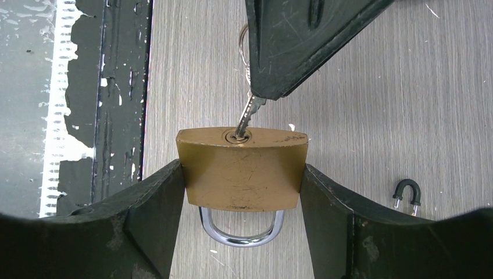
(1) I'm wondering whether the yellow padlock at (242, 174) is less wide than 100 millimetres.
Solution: Yes.
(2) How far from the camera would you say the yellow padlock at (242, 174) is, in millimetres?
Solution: About 131 millimetres.
